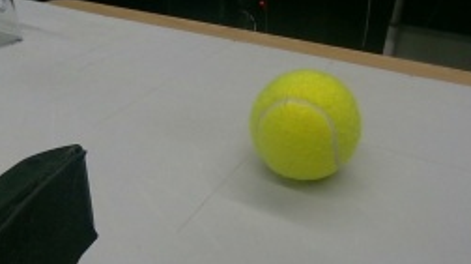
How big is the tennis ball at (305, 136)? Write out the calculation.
Real span ~ 6.2 cm
Edges: (305, 70), (305, 178)
Apparent span = 178 - 70 = 108 px
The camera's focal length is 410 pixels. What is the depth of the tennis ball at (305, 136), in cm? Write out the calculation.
Distance = focal length * real span / apparent span = 410 * 6.2 / 108 = 23.5 cm
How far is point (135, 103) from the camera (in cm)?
33.4
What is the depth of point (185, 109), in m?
0.329
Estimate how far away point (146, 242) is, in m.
0.210
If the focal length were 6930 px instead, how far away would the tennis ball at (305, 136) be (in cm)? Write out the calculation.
Distance = focal length * real span / apparent span = 6930 * 6.2 / 108 = 397.8 cm
